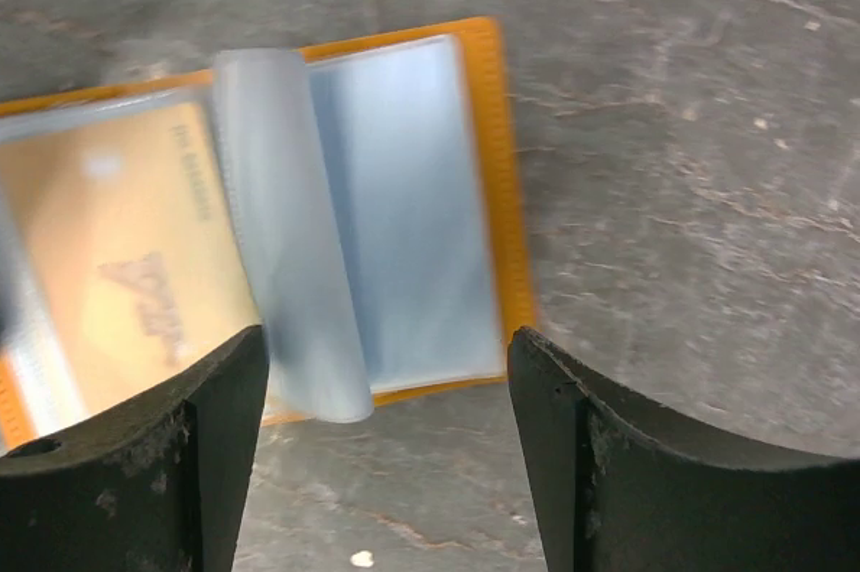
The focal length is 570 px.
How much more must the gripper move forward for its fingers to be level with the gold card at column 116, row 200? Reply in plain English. Along where the gripper points, the separation between its tips and the gold card at column 116, row 200 is 1.1 in.
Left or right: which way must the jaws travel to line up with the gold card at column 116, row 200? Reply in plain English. Relative to the end effector, the gold card at column 116, row 200 falls on the left.
